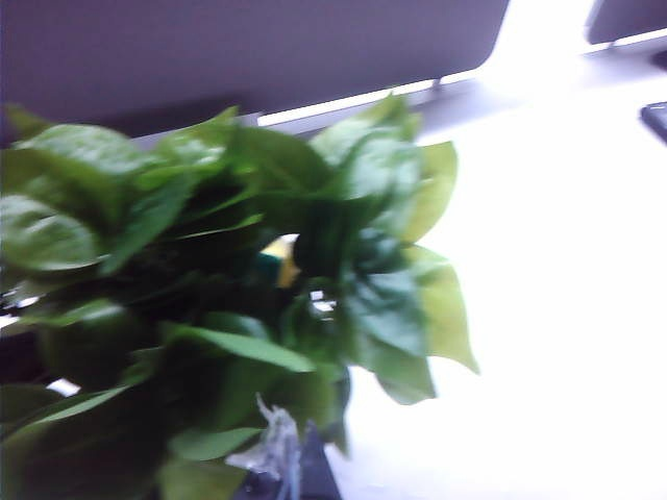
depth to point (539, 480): 37.9 centimeters
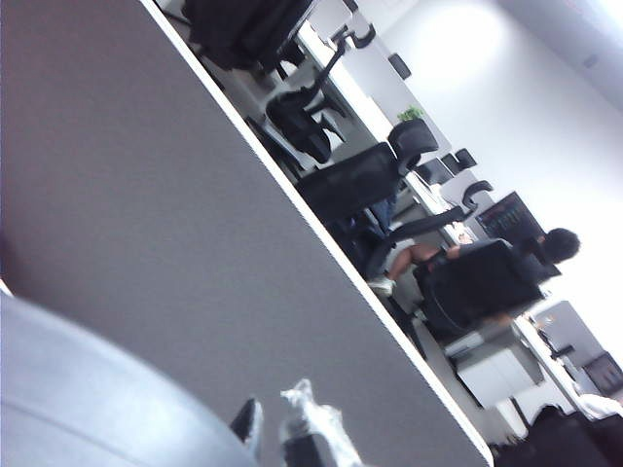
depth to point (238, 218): 37.2 centimeters
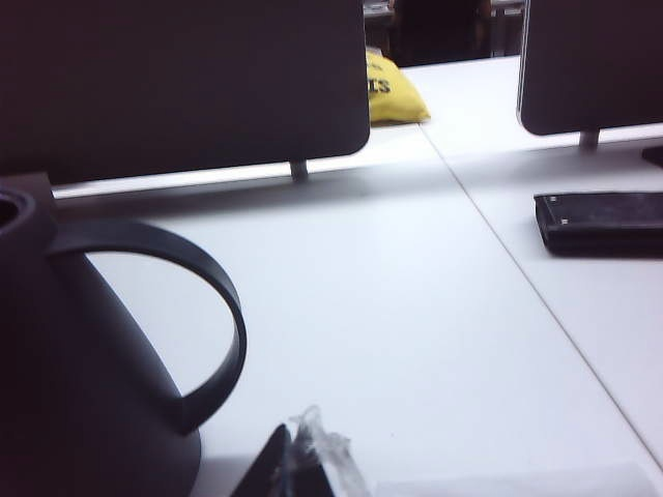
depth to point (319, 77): 58.5 centimeters
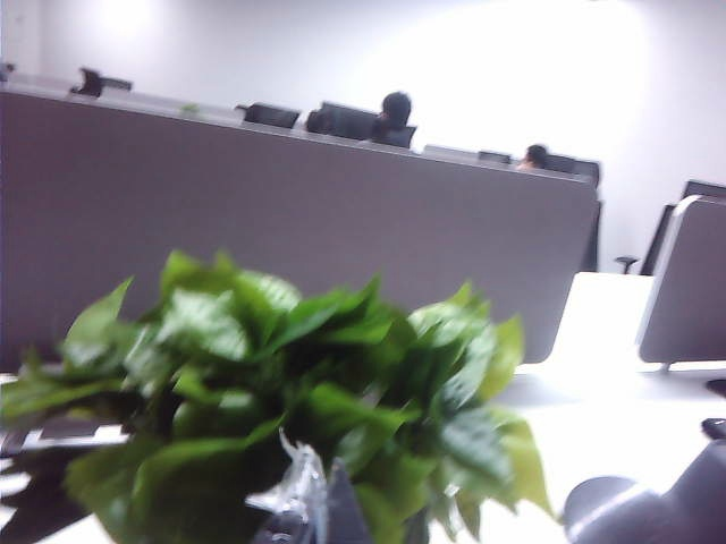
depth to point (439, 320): 31.3 centimeters
